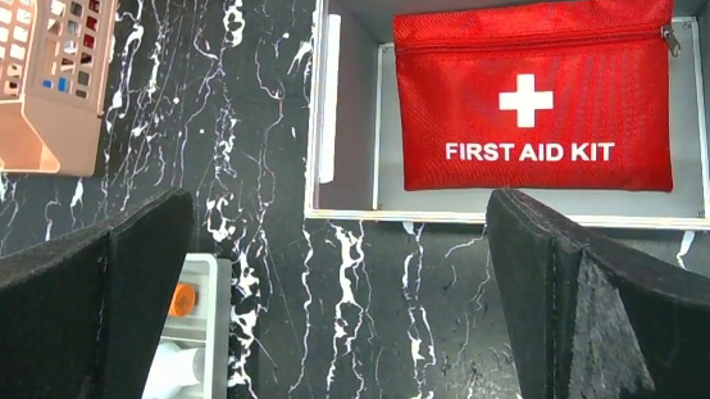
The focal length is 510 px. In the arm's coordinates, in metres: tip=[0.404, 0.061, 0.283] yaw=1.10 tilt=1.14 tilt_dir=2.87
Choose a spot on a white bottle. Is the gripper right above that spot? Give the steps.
White bottle: pixel (178, 366)
Spot straight below the gripper: (445, 222)
Gap right in the picture ≈ -0.249 m
Gap up in the picture ≈ -0.110 m
Picture right, in the arm's axes = (cos(yaw), sin(yaw)) = (cos(1.10), sin(1.10)) = (0.454, 0.891)
Picture up, in the arm's axes = (-sin(yaw), cos(yaw)) = (-0.891, 0.454)
Move = gap right * picture right + gap up * picture up = -0.249 * (0.454, 0.891) + (-0.110) * (-0.891, 0.454) = (-0.015, -0.272) m
Goal = tip + move = (0.404, 0.061) + (-0.015, -0.272) = (0.389, -0.211) m
Length of the move = sqrt((-0.015)^2 + (-0.272)^2) = 0.272 m
Lined up (within 0.02 m)? 0.272 >= 0.02, so no
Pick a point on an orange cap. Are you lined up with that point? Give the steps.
Orange cap: pixel (183, 300)
Spot straight below the gripper: (445, 222)
Gap right in the picture ≈ -0.258 m
Gap up in the picture ≈ -0.058 m
Picture right, in the arm's axes = (cos(yaw), sin(yaw)) = (cos(1.10), sin(1.10)) = (0.454, 0.891)
Picture up, in the arm's axes = (-sin(yaw), cos(yaw)) = (-0.891, 0.454)
Move = gap right * picture right + gap up * picture up = -0.258 * (0.454, 0.891) + (-0.058) * (-0.891, 0.454) = (-0.065, -0.256) m
Goal = tip + move = (0.404, 0.061) + (-0.065, -0.256) = (0.339, -0.195) m
Length of the move = sqrt((-0.065)^2 + (-0.256)^2) = 0.264 m
Lined up (within 0.02 m)? 0.264 >= 0.02, so no
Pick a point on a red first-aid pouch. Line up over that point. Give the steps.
Red first-aid pouch: pixel (546, 95)
Spot straight below the gripper: (445, 222)
Gap right in the picture ≈ 0.058 m
Gap up in the picture ≈ 0.088 m
Picture right, in the arm's axes = (cos(yaw), sin(yaw)) = (cos(1.10), sin(1.10)) = (0.454, 0.891)
Picture up, in the arm's axes = (-sin(yaw), cos(yaw)) = (-0.891, 0.454)
Move = gap right * picture right + gap up * picture up = 0.058 * (0.454, 0.891) + 0.088 * (-0.891, 0.454) = (-0.052, 0.092) m
Goal = tip + move = (0.404, 0.061) + (-0.052, 0.092) = (0.352, 0.153) m
Length of the move = sqrt((-0.052)^2 + 0.092^2) = 0.106 m
Lined up before the move (within 0.02 m)? 0.106 >= 0.02, so no
